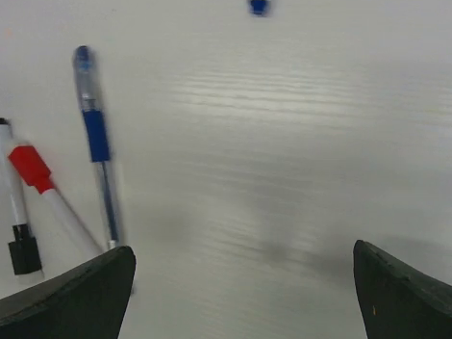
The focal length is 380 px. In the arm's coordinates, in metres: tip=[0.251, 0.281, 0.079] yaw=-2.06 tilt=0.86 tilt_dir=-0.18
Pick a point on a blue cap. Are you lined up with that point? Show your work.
Blue cap: pixel (259, 6)
Spot straight below the gripper: (279, 234)
Gap right in the image: about -0.005 m
Gap up in the image: about 0.111 m
Image right, in the arm's axes = (cos(yaw), sin(yaw)) = (cos(-2.06), sin(-2.06)) = (-0.470, -0.883)
Image up, in the arm's axes = (-sin(yaw), cos(yaw)) = (0.883, -0.470)
Move = gap right * image right + gap up * image up = -0.005 * (-0.470, -0.883) + 0.111 * (0.883, -0.470) = (0.100, -0.048) m
New position = tip + move = (0.251, 0.281) + (0.100, -0.048) = (0.351, 0.233) m
Distance to move = sqrt(0.100^2 + (-0.048)^2) = 0.111 m
Lined up (within 0.02 m)? 0.111 >= 0.02, so no
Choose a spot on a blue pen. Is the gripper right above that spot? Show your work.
Blue pen: pixel (87, 92)
Spot straight below the gripper: (279, 234)
Gap right in the image: about -0.109 m
Gap up in the image: about 0.080 m
Image right, in the arm's axes = (cos(yaw), sin(yaw)) = (cos(-2.06), sin(-2.06)) = (-0.470, -0.883)
Image up, in the arm's axes = (-sin(yaw), cos(yaw)) = (0.883, -0.470)
Move = gap right * image right + gap up * image up = -0.109 * (-0.470, -0.883) + 0.080 * (0.883, -0.470) = (0.122, 0.059) m
New position = tip + move = (0.251, 0.281) + (0.122, 0.059) = (0.373, 0.340) m
Distance to move = sqrt(0.122^2 + 0.059^2) = 0.136 m
Lined up (within 0.02 m)? 0.136 >= 0.02, so no
